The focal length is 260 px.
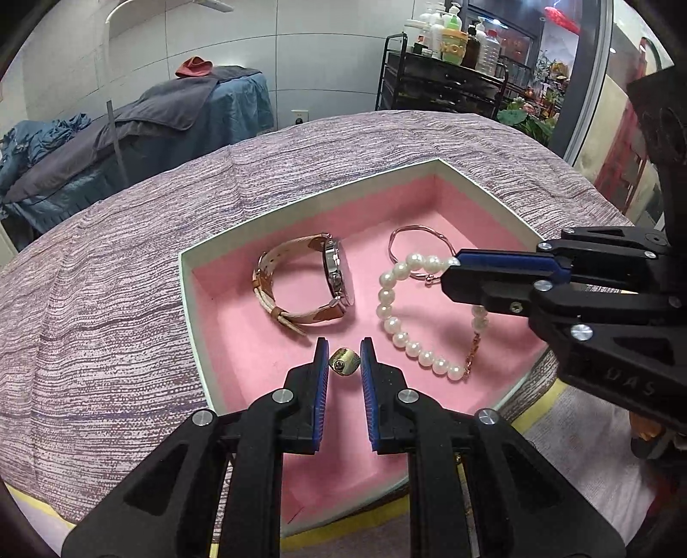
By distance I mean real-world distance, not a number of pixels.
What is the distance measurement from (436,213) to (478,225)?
45mm

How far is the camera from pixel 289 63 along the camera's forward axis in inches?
35.66

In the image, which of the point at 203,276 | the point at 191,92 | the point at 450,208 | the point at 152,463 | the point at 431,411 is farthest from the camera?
the point at 191,92

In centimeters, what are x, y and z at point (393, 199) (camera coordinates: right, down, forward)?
(3.8, -5.9, 19.0)

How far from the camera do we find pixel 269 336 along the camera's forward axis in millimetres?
152

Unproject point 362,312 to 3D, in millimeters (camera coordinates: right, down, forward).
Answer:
(12, 22, 162)

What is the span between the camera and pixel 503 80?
532mm

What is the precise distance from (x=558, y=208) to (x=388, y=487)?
33.6 centimetres

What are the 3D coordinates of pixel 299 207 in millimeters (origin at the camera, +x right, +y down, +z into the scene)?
(-26, -42, 155)

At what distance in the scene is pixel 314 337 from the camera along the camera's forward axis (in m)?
0.15

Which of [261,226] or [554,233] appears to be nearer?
[261,226]

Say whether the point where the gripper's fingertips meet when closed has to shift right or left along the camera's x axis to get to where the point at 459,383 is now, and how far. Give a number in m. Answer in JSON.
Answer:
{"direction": "right", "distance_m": 0.066}

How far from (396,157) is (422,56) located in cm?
59.8

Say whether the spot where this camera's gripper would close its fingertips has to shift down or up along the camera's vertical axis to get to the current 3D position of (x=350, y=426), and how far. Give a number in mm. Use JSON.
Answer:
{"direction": "down", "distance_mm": 43}

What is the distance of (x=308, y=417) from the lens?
72 mm

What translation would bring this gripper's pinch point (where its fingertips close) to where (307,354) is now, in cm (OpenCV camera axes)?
(-2.0, 0.9, 1.5)

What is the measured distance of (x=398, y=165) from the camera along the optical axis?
0.26 meters

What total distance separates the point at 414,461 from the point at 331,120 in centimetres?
39.9

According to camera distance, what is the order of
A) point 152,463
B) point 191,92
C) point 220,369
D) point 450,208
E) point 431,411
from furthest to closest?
point 191,92 → point 450,208 → point 220,369 → point 431,411 → point 152,463

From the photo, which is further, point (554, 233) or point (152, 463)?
point (554, 233)

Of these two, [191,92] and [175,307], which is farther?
[191,92]

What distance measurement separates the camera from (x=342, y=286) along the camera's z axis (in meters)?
0.14

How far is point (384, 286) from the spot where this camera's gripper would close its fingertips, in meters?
0.04

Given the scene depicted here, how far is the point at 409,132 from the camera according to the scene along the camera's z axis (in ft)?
1.03

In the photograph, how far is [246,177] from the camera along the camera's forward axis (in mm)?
251

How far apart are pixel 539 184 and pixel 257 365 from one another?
38.9 centimetres

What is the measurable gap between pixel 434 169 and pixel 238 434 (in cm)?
21.0
